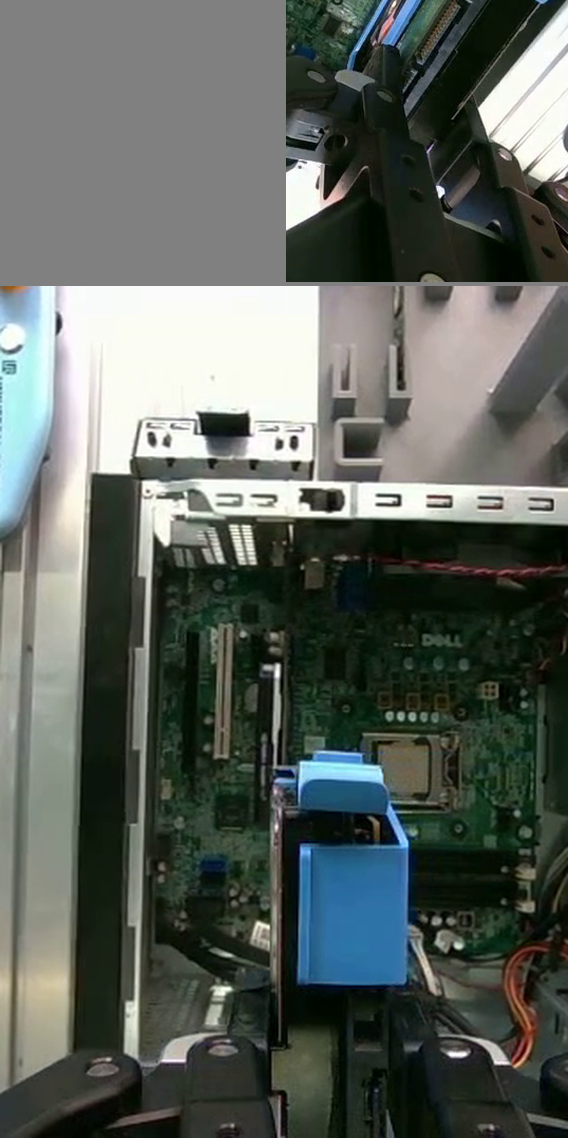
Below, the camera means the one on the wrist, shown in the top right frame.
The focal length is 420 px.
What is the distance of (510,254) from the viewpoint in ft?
0.298

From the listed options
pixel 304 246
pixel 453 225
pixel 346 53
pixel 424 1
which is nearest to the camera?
pixel 304 246

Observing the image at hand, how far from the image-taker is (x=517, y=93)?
1.709 feet

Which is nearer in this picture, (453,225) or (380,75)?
(453,225)

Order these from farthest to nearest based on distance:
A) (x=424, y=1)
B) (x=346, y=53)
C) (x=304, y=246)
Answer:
(x=346, y=53) → (x=424, y=1) → (x=304, y=246)

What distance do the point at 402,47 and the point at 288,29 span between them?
328mm

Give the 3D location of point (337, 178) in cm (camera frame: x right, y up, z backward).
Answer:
(-2.4, -1.0, -11.0)

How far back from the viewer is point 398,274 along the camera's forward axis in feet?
0.216

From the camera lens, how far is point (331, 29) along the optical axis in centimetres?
43.6

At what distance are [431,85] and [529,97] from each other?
1.349ft

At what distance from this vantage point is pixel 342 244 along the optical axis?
74 mm

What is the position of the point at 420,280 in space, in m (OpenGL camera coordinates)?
(-0.001, -0.022, -0.068)

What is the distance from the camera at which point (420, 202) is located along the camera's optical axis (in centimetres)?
8.3

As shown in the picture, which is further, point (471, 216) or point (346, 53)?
point (346, 53)

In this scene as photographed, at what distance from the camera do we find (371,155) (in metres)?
0.093

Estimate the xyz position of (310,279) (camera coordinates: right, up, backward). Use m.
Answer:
(-0.018, -0.022, -0.065)

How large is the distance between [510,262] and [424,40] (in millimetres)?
78

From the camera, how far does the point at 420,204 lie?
8.3 centimetres

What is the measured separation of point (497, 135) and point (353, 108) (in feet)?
1.487

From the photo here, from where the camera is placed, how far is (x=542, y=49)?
1.604 ft

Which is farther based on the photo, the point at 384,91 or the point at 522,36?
the point at 522,36

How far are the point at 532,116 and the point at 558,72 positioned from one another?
0.066 meters

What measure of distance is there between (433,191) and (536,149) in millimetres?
507
